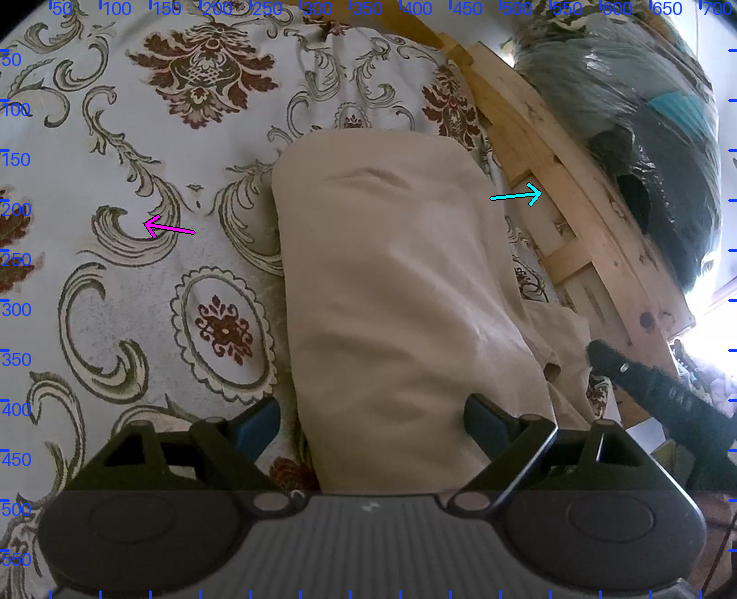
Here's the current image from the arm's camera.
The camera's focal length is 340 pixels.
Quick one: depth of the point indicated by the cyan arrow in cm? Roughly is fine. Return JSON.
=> {"answer_cm": 51}
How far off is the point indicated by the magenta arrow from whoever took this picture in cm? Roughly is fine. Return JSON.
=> {"answer_cm": 16}
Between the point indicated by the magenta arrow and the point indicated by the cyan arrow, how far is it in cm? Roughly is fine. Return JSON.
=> {"answer_cm": 57}
